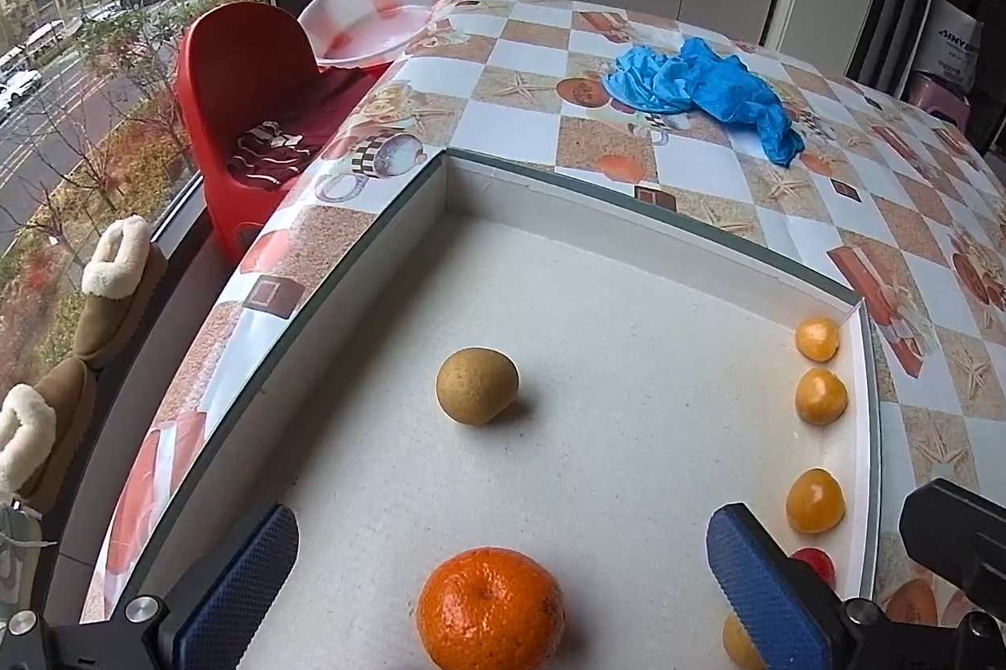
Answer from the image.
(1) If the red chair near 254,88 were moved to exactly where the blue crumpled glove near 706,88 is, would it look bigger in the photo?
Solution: yes
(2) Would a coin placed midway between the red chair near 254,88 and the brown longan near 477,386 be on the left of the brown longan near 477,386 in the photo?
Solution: yes
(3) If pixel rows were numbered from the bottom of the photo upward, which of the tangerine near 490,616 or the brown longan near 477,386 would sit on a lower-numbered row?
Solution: the tangerine
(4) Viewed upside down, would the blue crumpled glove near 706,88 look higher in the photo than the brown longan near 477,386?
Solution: no
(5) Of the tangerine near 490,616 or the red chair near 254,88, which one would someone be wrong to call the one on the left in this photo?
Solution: the tangerine
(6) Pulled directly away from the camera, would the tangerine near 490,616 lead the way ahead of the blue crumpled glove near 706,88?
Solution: no
